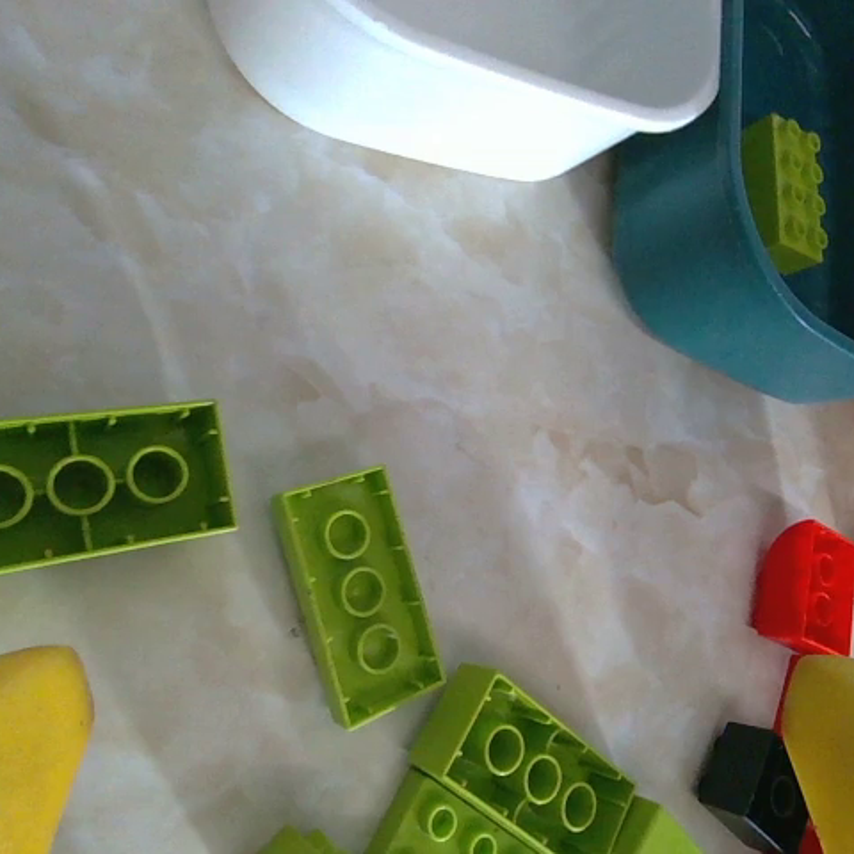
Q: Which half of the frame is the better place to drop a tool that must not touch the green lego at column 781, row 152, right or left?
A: left
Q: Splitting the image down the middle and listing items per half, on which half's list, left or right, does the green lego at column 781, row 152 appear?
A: right
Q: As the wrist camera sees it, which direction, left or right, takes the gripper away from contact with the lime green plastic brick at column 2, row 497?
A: right
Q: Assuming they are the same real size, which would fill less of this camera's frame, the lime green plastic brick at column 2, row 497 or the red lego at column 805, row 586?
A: the red lego
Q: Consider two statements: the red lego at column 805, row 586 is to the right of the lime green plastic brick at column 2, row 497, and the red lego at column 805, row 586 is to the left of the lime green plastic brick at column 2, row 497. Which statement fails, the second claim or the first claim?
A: the second claim
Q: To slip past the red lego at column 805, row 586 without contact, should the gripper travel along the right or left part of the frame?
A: left
